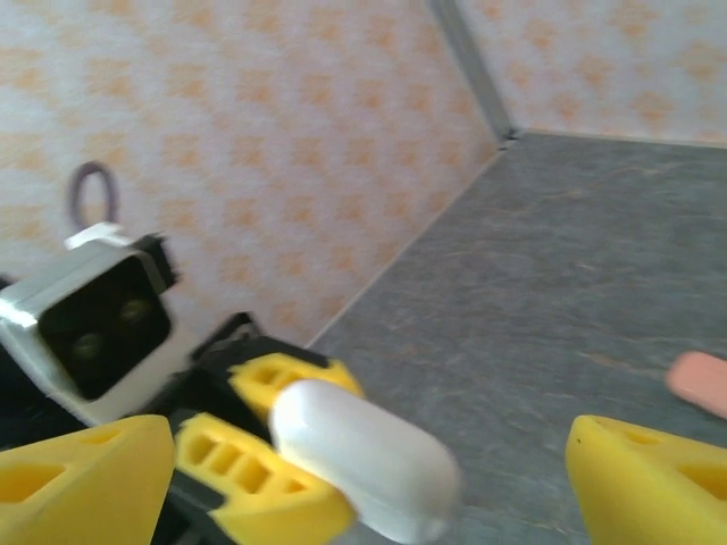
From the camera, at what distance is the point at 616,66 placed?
1.931 ft

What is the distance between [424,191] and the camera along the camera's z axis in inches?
33.09

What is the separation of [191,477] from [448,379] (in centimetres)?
42.8

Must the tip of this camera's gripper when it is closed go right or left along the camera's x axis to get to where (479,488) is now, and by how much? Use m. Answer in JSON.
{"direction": "right", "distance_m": 0.108}

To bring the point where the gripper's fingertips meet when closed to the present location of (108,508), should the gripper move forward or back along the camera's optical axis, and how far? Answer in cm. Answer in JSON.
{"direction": "back", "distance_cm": 2.1}

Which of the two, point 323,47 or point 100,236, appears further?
point 323,47

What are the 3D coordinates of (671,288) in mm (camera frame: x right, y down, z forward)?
(310, 21, 448)

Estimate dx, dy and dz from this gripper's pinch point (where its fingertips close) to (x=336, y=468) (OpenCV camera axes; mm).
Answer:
(-9, 22, 33)

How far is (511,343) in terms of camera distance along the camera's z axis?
516mm

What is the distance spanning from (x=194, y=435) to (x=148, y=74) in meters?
0.582

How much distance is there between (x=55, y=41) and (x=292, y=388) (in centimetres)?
61.1

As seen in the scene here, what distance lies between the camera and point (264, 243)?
0.729 metres

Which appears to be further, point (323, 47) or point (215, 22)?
point (323, 47)

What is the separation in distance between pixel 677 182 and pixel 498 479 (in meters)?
0.411

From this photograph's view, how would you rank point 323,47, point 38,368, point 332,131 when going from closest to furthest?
point 38,368 → point 323,47 → point 332,131

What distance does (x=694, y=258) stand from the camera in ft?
1.497

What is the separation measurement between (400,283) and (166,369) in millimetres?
544

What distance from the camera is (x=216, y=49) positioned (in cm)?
61.0

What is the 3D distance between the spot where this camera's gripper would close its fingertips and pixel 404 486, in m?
0.035

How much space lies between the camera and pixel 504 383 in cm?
48.6

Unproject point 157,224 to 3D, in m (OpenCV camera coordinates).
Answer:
(-0.308, -0.065, 0.646)

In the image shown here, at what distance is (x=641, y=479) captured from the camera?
7.0 centimetres

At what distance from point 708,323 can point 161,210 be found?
2.204 ft

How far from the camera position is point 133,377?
17.2 cm

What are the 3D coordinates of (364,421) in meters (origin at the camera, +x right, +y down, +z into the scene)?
(-0.001, 0.044, 0.128)

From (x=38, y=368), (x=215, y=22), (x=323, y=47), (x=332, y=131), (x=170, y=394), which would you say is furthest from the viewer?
(x=332, y=131)

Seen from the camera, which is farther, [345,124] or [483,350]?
[345,124]
